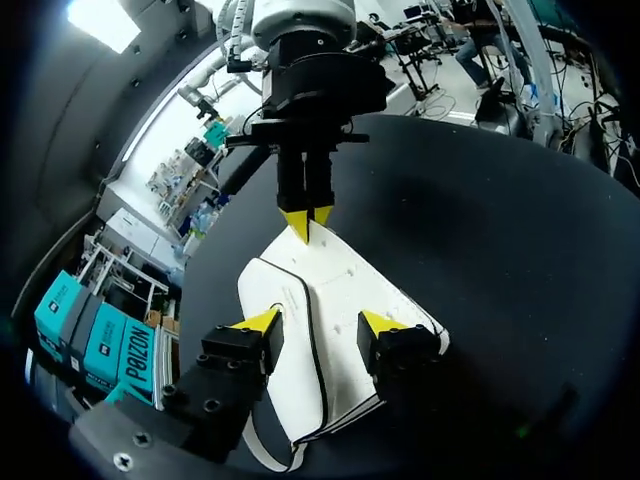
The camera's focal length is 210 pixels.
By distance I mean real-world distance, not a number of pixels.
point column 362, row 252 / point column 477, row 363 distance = 6.2 inches.
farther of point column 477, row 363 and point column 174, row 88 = Point column 174, row 88.
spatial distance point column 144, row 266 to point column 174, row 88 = 144.1 inches.
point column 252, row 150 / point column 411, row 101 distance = 61.9 inches.
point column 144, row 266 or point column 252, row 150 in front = Point column 252, row 150.
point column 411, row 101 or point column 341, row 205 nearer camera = Point column 341, row 205.
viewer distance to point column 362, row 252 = 8.7 inches.
